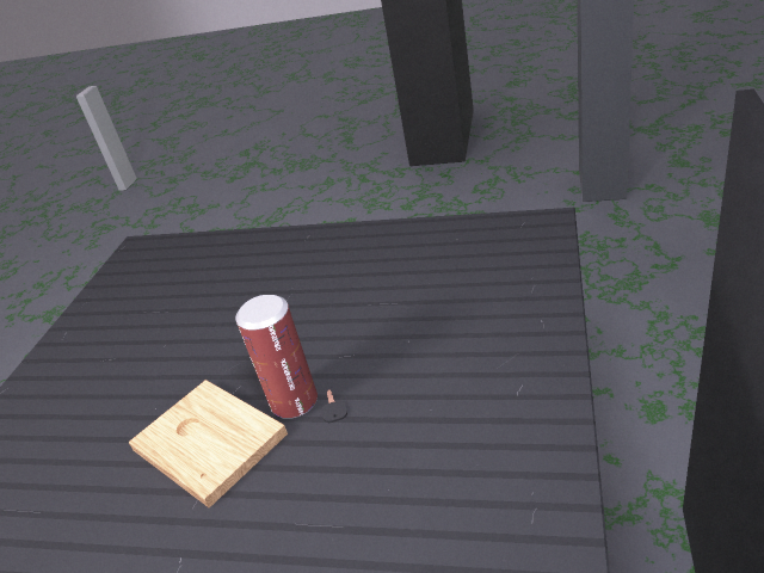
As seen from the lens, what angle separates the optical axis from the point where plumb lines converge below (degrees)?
55°.

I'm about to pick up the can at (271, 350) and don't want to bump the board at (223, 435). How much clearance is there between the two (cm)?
1cm.

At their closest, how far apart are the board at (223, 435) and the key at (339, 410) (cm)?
4cm.

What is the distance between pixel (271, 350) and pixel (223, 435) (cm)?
12cm.

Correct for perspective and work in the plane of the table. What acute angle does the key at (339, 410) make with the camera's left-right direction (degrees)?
77°.

